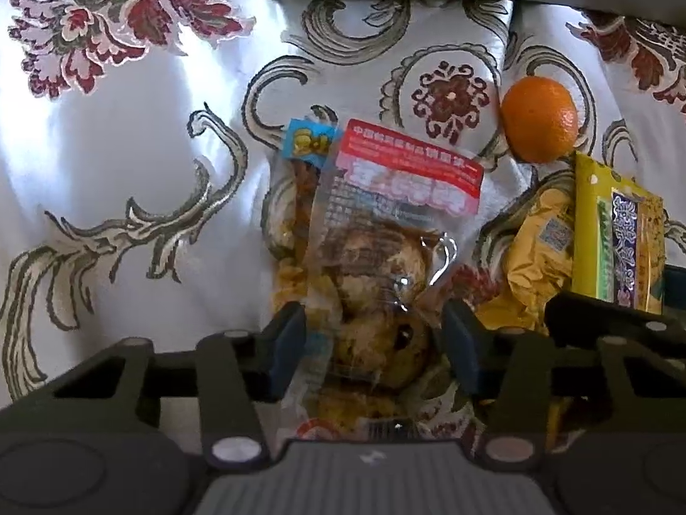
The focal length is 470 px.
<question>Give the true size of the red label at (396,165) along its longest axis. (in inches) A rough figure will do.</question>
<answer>~2 in</answer>
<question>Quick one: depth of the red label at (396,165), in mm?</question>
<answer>~180 mm</answer>
